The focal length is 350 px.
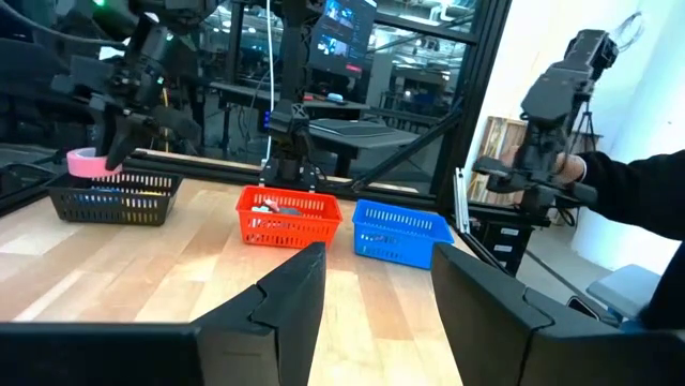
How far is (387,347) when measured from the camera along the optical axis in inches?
14.11

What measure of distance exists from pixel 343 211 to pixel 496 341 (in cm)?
63.8

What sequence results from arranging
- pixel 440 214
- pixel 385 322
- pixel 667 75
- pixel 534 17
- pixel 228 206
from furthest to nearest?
pixel 534 17, pixel 667 75, pixel 440 214, pixel 228 206, pixel 385 322

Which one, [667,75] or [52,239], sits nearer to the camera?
[52,239]

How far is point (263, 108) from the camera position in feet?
4.509

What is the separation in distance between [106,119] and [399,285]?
443 mm

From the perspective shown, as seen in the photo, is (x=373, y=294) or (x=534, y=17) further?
(x=534, y=17)

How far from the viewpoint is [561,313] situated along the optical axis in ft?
0.204

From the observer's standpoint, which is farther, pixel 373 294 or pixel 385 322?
pixel 373 294

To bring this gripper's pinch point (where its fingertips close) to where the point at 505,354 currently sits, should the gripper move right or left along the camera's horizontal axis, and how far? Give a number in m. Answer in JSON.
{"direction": "right", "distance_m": 0.020}

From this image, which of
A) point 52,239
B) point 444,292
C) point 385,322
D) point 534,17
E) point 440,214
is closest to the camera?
point 444,292

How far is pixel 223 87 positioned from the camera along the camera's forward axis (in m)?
1.409

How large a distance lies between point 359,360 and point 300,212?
0.306 metres

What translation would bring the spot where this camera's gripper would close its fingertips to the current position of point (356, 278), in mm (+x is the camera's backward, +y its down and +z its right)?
(-368, 93, 5)

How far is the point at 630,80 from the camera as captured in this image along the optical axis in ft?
9.341

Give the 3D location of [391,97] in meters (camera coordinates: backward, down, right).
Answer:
(-3.423, -0.980, 0.450)

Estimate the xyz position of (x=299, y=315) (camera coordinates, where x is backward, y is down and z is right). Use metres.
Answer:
(-0.074, 0.025, -0.010)

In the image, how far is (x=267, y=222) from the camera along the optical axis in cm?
49.4

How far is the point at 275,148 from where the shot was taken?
0.736 m

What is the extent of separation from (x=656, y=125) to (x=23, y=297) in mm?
3418

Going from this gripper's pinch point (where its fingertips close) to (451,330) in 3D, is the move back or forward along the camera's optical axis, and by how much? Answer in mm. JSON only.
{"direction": "back", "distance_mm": 20}

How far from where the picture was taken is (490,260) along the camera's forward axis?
610mm

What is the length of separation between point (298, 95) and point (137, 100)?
30.8 centimetres

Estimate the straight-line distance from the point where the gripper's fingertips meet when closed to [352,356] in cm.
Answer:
26.6

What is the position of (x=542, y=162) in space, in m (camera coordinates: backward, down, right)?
(-0.437, -0.043, 0.249)

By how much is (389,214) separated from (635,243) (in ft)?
9.614

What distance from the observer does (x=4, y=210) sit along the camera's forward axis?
467 mm
